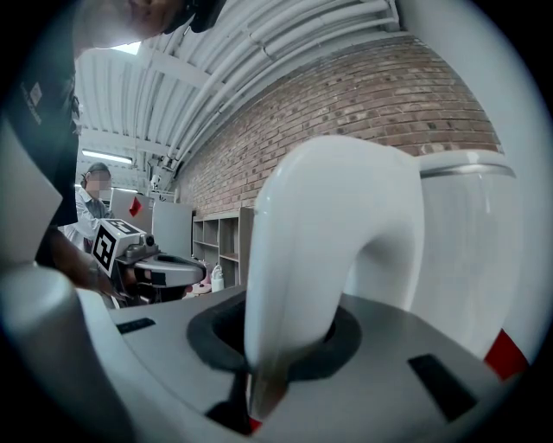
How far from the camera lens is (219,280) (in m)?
0.78

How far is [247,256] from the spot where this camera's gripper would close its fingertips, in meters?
0.73

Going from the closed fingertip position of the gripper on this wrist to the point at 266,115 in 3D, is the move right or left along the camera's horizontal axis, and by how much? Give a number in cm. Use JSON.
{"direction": "left", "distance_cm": 7.3}

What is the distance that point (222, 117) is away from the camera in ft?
4.34

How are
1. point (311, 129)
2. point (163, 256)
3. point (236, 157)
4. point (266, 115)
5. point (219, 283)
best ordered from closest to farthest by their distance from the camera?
point (163, 256) < point (311, 129) < point (219, 283) < point (266, 115) < point (236, 157)

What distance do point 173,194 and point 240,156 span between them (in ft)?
7.61

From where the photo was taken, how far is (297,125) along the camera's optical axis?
71.0 cm

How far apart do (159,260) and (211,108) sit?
1678 mm

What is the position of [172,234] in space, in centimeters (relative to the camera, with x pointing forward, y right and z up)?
(133.8, -126.2, -17.4)

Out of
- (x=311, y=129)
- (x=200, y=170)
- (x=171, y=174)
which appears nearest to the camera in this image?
(x=311, y=129)

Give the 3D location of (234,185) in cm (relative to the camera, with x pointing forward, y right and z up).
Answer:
(107.4, -35.9, 29.3)

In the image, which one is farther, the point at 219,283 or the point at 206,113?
the point at 206,113

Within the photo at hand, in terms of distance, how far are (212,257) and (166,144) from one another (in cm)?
265.0

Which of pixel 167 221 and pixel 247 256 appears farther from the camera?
pixel 167 221

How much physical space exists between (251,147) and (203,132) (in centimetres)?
115.8

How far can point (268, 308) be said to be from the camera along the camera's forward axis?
0.05 meters

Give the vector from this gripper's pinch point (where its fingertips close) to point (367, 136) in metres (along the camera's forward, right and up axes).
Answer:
(0.365, 0.429, 0.439)

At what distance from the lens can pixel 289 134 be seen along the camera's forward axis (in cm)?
74.4

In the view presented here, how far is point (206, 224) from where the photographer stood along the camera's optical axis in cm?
111.1

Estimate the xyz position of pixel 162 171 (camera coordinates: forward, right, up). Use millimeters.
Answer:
(2411, -2680, 1132)

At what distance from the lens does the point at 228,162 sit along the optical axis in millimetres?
1175

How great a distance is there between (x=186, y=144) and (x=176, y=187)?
160.5cm

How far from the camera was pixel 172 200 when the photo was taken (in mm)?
2344

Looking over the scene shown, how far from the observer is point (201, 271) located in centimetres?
16.8

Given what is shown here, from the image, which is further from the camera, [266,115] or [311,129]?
[266,115]

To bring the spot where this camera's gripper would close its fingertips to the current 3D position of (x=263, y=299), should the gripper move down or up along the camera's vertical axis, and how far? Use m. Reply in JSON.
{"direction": "up", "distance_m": 0.018}

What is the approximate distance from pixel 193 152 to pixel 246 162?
1.83m
